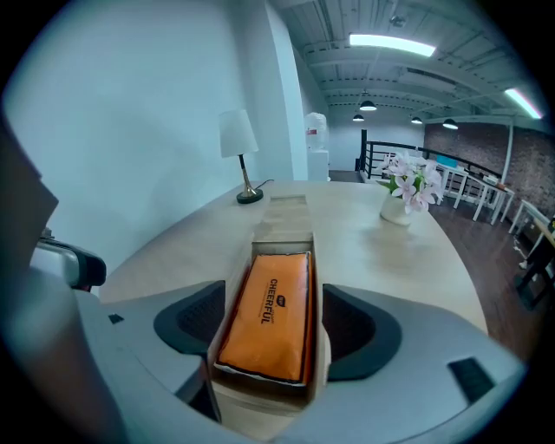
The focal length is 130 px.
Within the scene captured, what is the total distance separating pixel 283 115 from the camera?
2.760ft

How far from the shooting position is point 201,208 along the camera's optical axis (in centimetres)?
61.6

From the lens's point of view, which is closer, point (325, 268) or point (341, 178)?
point (325, 268)

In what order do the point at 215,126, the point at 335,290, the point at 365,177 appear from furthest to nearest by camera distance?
the point at 365,177, the point at 215,126, the point at 335,290

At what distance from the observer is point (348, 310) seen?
5.4 cm

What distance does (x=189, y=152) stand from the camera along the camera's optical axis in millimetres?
526

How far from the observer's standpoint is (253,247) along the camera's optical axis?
23.1 centimetres

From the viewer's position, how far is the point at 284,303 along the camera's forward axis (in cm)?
12.5

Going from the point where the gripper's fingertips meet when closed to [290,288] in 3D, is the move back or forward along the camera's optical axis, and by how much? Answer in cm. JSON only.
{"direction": "forward", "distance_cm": 3.3}

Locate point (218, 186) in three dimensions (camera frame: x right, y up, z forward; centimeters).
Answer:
(-33.9, 20.3, 72.7)

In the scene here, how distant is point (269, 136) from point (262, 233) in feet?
3.31

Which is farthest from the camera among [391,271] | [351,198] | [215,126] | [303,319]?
[215,126]

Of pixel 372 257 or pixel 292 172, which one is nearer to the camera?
pixel 372 257

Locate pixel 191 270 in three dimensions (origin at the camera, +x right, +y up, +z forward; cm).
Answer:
(-21.2, -12.5, 28.1)

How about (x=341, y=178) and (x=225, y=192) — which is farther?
(x=341, y=178)

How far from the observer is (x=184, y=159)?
51.2cm

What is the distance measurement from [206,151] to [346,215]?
0.73 metres

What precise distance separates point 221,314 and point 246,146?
0.52m

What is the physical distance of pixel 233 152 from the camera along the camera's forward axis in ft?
1.50

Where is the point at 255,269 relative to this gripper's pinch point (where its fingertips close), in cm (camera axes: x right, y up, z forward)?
(-2.2, -1.4, 6.5)

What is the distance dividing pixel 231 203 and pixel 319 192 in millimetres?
410

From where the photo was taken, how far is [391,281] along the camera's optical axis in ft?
0.60

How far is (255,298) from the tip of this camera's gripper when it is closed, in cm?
4.7

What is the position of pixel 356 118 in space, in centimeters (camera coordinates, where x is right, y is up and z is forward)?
(297.9, 376.4, 364.5)

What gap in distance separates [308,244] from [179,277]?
31.2 cm

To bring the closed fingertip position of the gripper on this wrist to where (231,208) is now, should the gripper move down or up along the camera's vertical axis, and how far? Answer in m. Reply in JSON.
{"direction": "up", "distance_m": 0.104}

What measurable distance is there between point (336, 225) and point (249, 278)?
28.9cm
